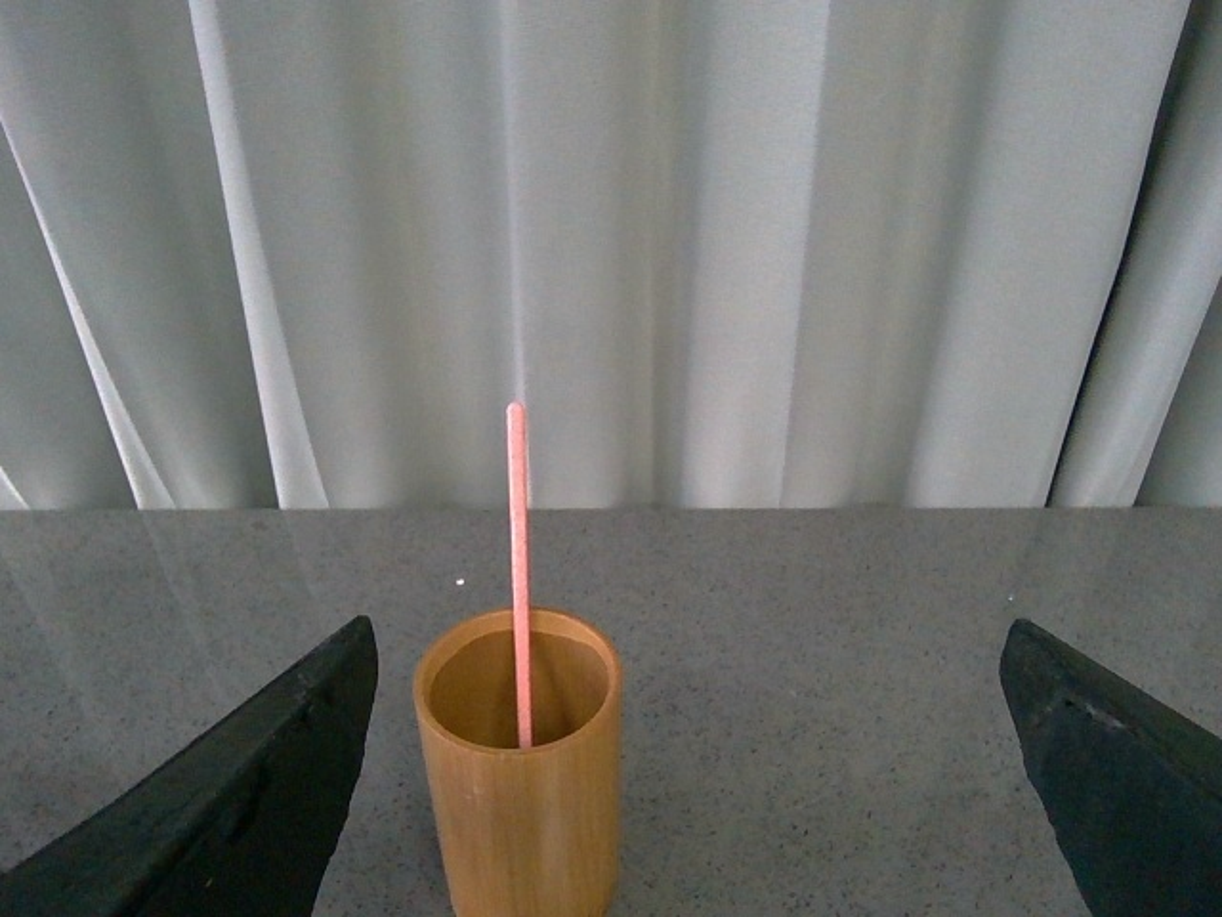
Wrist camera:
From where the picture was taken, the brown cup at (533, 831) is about 28 cm away.
